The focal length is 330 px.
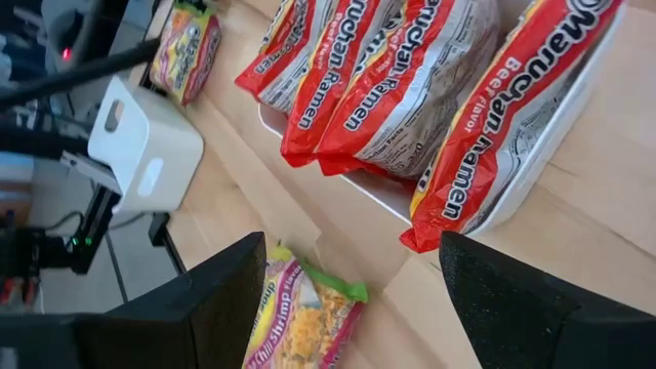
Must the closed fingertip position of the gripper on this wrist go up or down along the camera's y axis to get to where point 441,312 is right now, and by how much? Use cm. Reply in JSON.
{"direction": "down", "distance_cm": 7.0}

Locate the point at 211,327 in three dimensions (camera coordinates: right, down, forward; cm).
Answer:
(-2.3, 2.8, 6.6)

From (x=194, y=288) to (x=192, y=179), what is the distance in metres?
0.438

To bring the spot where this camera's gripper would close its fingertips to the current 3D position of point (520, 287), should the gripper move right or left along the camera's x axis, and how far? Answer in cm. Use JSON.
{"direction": "right", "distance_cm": 3.1}

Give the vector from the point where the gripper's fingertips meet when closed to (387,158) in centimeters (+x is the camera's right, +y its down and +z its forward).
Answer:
(2.4, -3.4, 7.2)

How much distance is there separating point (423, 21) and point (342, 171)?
0.085m

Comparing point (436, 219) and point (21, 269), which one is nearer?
point (436, 219)

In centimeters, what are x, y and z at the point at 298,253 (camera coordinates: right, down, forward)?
(-2.6, 6.5, 32.8)

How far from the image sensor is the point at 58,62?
0.773m

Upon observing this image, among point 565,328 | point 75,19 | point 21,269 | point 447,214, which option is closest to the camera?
point 565,328

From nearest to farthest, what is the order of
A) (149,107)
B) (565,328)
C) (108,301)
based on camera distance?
(565,328)
(149,107)
(108,301)

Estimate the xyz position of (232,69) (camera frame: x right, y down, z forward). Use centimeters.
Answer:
(-12.5, -15.9, 44.8)

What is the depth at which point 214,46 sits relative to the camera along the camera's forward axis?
0.470 m

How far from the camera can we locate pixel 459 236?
10.1 centimetres

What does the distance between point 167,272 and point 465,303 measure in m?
0.480

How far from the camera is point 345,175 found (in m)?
0.204

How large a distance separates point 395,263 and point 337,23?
17.8 cm

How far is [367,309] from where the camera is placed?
0.272 m

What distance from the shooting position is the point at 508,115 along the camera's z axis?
0.141 m

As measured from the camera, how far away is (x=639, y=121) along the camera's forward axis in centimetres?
18.5

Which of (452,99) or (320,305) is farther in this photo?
(320,305)

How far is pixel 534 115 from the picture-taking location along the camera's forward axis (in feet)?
0.474

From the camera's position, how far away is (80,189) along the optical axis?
3393 mm

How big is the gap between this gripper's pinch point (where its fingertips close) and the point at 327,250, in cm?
20.1

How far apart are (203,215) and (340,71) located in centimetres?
32.0

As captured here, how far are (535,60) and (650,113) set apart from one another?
0.113m

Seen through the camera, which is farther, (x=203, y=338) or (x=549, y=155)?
(x=549, y=155)
